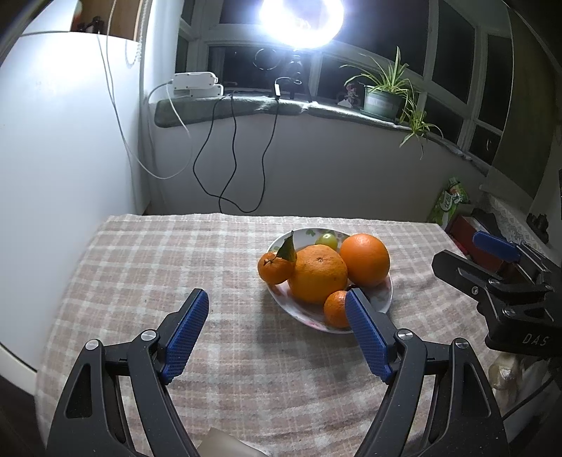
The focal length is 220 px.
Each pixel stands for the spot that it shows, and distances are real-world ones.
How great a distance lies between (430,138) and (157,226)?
2.984ft

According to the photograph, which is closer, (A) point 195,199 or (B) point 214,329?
(B) point 214,329

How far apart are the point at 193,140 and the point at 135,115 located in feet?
0.635

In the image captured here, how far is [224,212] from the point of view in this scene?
68.7 centimetres

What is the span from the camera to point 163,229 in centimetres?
34.0

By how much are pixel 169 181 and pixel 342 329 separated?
62.0 cm

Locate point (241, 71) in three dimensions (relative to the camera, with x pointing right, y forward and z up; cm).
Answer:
(-21.3, 102.3, 97.5)

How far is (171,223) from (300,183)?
439 mm

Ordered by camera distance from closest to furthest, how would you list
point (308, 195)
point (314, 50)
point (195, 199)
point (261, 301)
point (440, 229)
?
point (261, 301), point (440, 229), point (195, 199), point (308, 195), point (314, 50)

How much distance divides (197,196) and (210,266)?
416 mm

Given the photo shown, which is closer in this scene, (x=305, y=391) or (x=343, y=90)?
(x=305, y=391)

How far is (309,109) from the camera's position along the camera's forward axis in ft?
1.729

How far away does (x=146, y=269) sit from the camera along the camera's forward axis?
26.9cm

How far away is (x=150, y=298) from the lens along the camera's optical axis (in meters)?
0.235

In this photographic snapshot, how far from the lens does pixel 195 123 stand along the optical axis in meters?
0.502

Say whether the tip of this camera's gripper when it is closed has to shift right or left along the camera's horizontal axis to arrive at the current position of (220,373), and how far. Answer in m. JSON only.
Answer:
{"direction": "left", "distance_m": 0.057}

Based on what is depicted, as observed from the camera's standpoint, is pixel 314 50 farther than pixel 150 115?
Yes

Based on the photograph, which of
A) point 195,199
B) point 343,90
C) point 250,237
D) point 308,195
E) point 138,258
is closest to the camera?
point 138,258

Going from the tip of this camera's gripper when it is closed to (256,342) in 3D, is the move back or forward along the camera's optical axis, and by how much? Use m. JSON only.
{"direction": "forward", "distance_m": 0.086}

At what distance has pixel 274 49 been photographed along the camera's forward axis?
94.4 centimetres

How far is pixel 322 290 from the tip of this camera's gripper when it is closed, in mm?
110

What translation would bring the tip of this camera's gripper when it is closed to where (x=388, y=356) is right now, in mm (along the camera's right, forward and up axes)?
(43, -65, -12)

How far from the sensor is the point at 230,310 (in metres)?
0.245

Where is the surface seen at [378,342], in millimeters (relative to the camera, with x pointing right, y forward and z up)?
(41, 72, -43)

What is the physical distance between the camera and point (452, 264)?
100 millimetres

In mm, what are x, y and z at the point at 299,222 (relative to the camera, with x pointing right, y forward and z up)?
(42, 404, 22)

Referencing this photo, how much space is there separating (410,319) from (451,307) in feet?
0.347
